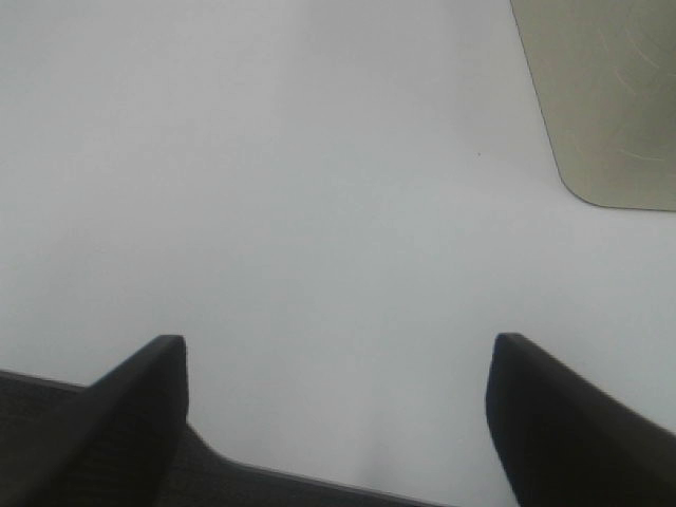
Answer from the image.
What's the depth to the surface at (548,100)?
472 mm from the camera.
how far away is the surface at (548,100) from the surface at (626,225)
Around 128 mm.
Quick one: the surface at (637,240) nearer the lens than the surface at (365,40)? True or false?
true
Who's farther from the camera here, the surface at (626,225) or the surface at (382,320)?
The surface at (626,225) sits farther back.
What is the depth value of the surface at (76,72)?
I'd estimate 449 mm.
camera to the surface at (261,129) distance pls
It's roughly 439 mm from the lens.
